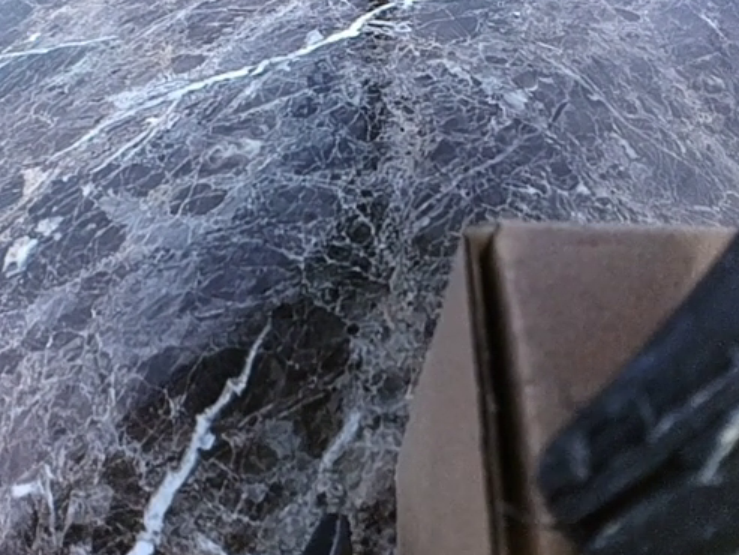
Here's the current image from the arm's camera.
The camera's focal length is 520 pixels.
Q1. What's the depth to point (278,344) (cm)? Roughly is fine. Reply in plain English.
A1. I'd say 14 centimetres.

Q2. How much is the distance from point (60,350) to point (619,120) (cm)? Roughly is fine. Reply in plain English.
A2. That's roughly 23 centimetres.

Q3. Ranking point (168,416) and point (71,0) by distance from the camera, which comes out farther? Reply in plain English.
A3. I think point (71,0).

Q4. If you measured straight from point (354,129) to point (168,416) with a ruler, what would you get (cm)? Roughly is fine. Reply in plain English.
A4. Roughly 12 centimetres in a straight line.

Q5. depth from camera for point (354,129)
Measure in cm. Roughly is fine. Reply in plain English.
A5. Approximately 19 centimetres.

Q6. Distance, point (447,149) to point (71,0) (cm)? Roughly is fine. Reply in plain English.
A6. The distance is about 25 centimetres.

